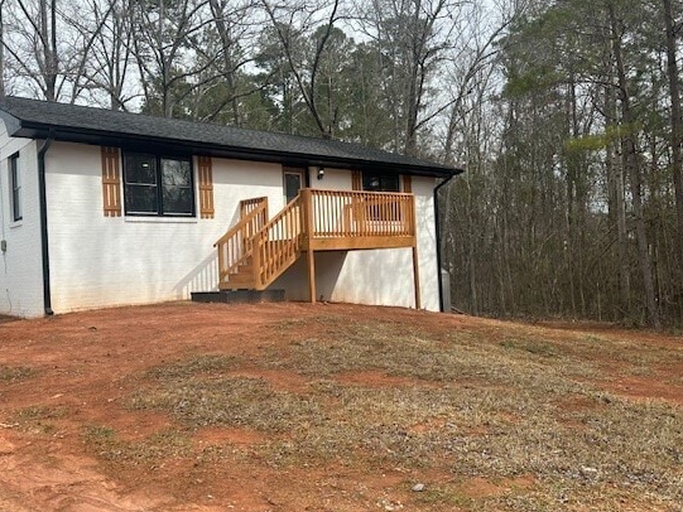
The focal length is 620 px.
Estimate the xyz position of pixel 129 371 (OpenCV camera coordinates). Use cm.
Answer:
(-209, 114, 601)

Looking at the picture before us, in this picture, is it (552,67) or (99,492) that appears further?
(552,67)

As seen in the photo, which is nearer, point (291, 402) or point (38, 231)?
point (291, 402)

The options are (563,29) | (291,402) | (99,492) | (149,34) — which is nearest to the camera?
(99,492)

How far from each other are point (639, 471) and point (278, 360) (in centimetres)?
360

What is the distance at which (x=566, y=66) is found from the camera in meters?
14.2

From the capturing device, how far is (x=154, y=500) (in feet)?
10.5

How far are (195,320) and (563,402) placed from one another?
17.1 ft

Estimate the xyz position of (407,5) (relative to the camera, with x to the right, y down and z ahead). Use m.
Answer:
(2.40, -9.19, 22.55)

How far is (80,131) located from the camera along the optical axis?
1019cm

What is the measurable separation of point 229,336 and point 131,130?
5.47 metres

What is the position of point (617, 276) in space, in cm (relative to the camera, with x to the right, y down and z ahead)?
(803, 60, 1827)

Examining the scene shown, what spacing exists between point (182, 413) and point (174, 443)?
0.62 meters

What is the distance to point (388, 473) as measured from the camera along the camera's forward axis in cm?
356

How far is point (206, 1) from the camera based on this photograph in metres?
23.9

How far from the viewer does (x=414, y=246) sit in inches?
547

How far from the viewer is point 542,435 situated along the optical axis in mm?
4287

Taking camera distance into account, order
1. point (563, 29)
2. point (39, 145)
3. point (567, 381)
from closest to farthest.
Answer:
1. point (567, 381)
2. point (39, 145)
3. point (563, 29)

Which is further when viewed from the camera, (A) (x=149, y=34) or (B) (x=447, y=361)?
(A) (x=149, y=34)

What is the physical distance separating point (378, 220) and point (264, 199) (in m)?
2.68

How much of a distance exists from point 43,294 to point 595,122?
1814cm

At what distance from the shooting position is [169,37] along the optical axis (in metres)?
24.5

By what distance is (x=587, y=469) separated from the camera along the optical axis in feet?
12.1
